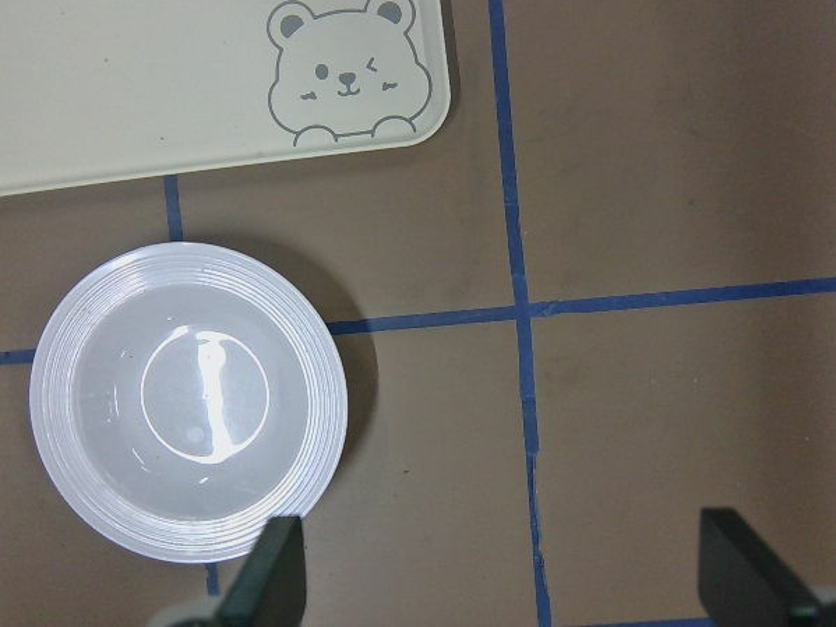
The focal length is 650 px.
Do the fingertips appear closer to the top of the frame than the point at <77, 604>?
yes
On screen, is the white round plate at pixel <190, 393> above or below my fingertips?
above
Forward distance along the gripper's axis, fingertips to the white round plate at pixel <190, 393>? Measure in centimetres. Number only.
31.4
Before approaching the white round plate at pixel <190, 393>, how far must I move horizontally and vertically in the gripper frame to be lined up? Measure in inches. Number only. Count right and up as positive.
[-8.0, -2.0]
